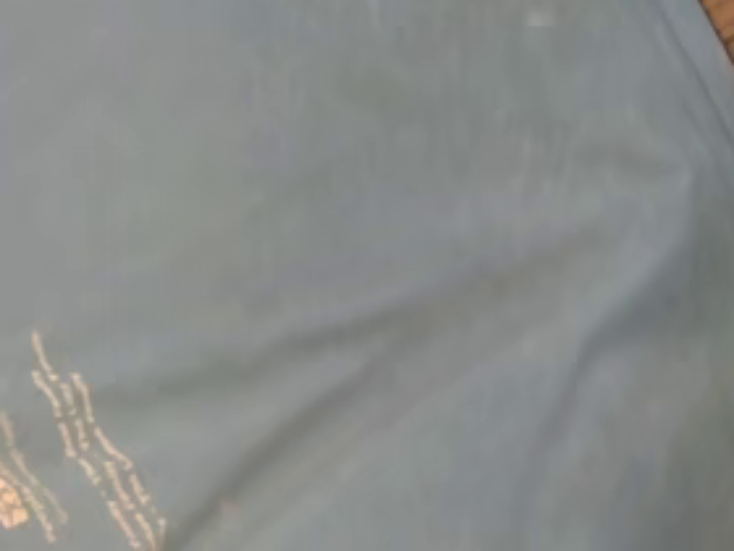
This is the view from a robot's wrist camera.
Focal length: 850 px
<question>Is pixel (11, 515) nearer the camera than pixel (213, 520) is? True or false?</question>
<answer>false</answer>
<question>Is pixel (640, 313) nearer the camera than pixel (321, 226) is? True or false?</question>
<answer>true</answer>
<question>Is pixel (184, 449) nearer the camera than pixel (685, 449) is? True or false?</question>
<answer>false</answer>
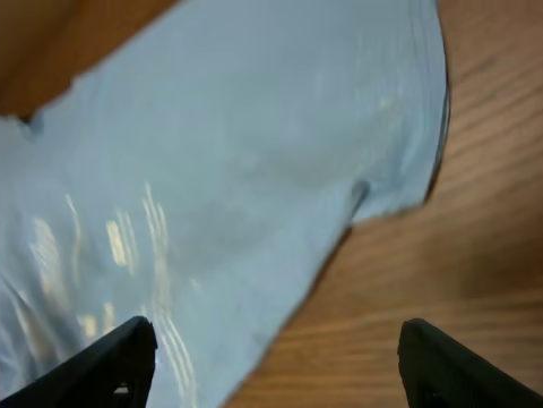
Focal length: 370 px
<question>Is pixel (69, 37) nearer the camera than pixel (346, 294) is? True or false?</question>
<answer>false</answer>
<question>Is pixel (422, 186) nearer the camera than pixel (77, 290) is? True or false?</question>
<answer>true</answer>
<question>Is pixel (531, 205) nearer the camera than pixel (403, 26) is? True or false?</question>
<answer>true</answer>
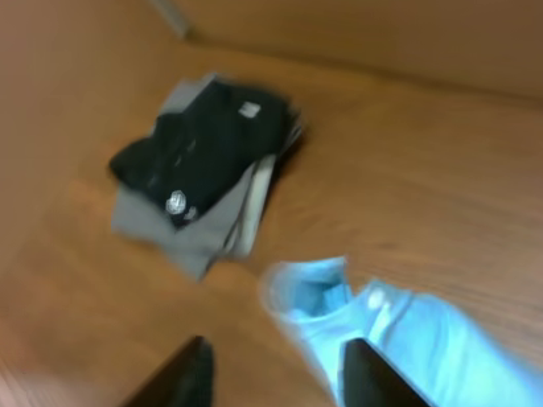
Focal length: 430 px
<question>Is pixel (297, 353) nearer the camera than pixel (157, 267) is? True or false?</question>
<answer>true</answer>
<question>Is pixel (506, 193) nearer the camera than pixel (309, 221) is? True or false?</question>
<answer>true</answer>
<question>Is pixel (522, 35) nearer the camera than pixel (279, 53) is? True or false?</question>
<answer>true</answer>
